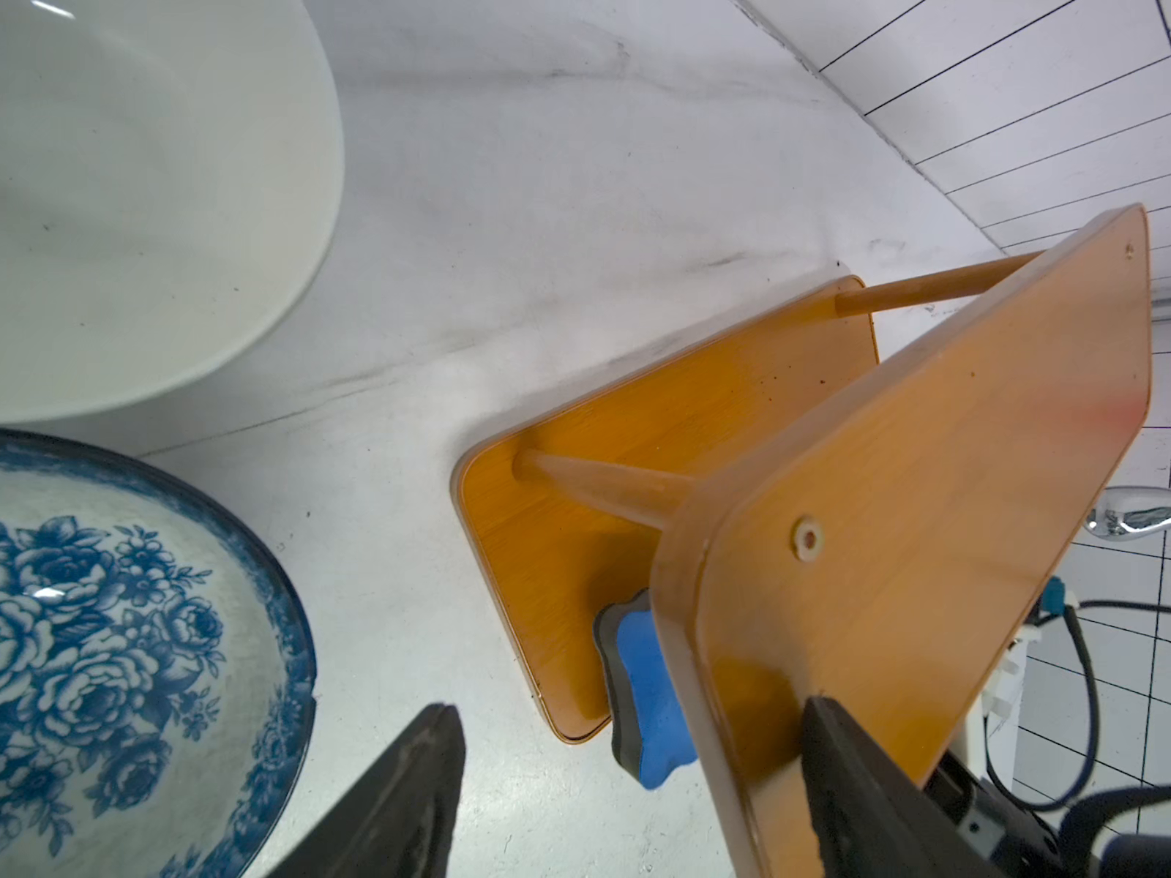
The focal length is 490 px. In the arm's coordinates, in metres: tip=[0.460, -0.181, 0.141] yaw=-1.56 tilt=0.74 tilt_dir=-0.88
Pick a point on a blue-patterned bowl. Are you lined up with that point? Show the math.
Blue-patterned bowl: pixel (42, 647)
Where the gripper would land if it went straight down: (436, 570)
Offset right in the image ≈ -0.104 m
Offset up in the image ≈ -0.001 m
Image right, in the arm's axes = (cos(yaw), sin(yaw)) = (cos(-1.56), sin(-1.56)) = (0.011, -1.000)
Image up, in the arm's axes = (-sin(yaw), cos(yaw)) = (1.000, 0.011)
Move = offset right × image right + offset up × image up = -0.104 × (0.011, -1.000) + (-0.001) × (1.000, 0.011) = (-0.002, 0.104) m
New position = tip + move = (0.460, -0.181) + (-0.002, 0.104) = (0.458, -0.077) m
Distance to move = √((-0.002)² + 0.104²) = 0.104 m
Lined up (within 0.02 m)? 0.104 ≥ 0.02, so no
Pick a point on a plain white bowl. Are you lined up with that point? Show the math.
Plain white bowl: pixel (80, 190)
Where the gripper would land if it went straight down: (436, 570)
Offset right in the image ≈ -0.095 m
Offset up in the image ≈ 0.114 m
Image right, in the arm's axes = (cos(yaw), sin(yaw)) = (cos(-1.56), sin(-1.56)) = (0.011, -1.000)
Image up, in the arm's axes = (-sin(yaw), cos(yaw)) = (1.000, 0.011)
Move = offset right × image right + offset up × image up = -0.095 × (0.011, -1.000) + 0.114 × (1.000, 0.011) = (0.113, 0.096) m
New position = tip + move = (0.460, -0.181) + (0.113, 0.096) = (0.573, -0.085) m
Distance to move = √(0.113² + 0.096²) = 0.148 m
Lined up (within 0.02 m)? 0.148 ≥ 0.02, so no
